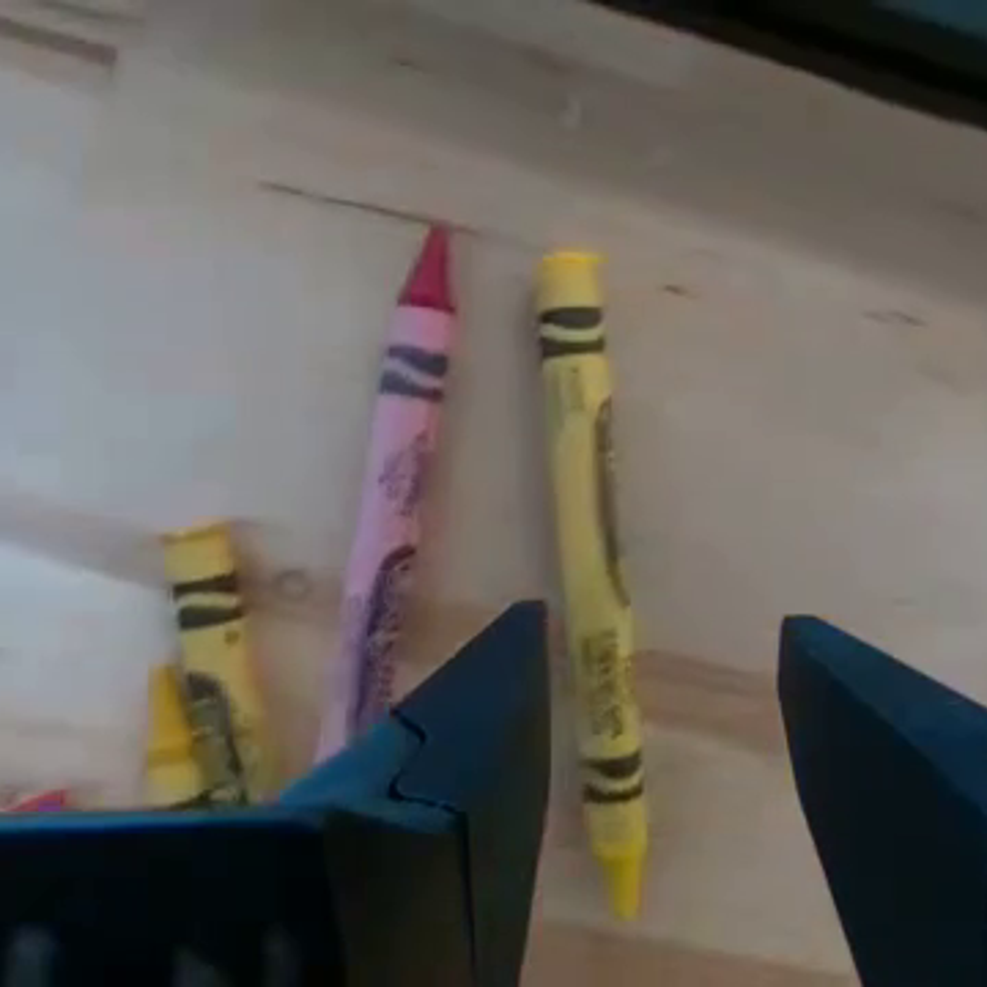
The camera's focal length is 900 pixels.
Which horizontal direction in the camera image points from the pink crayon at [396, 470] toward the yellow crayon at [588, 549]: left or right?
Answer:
right
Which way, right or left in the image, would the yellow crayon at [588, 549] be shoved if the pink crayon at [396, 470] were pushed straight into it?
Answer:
right
